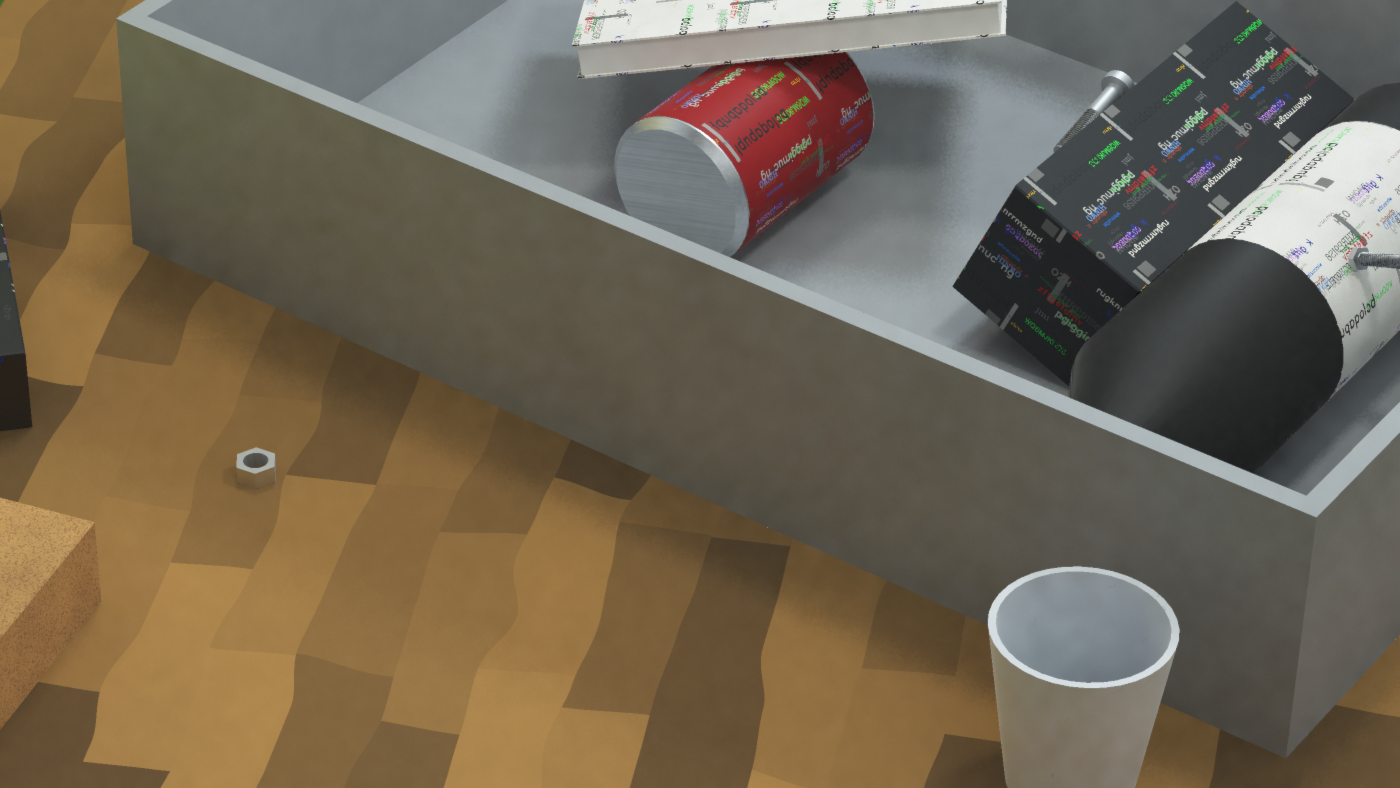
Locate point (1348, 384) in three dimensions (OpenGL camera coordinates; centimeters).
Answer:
(28.4, 0.4, -190.0)

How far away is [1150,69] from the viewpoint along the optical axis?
82.20 inches

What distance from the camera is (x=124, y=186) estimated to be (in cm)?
201.5

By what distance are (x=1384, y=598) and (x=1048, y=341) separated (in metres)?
0.22

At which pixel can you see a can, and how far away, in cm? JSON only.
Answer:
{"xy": [743, 146], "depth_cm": 192.8}

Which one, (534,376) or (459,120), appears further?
(459,120)

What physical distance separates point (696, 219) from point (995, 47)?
9.73 inches

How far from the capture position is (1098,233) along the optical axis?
1.85m

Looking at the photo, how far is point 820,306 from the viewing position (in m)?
1.74

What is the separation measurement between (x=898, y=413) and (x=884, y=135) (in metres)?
0.34

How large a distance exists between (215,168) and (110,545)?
0.20 m

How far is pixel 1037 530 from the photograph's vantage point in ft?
5.65

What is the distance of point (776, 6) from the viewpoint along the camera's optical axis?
1.97 metres

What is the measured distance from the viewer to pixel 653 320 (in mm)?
1796

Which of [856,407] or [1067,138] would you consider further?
[1067,138]

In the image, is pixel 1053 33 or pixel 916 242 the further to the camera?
pixel 1053 33

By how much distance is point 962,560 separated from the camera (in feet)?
5.76

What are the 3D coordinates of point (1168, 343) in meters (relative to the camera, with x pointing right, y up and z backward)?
(0.192, 0.021, -1.775)
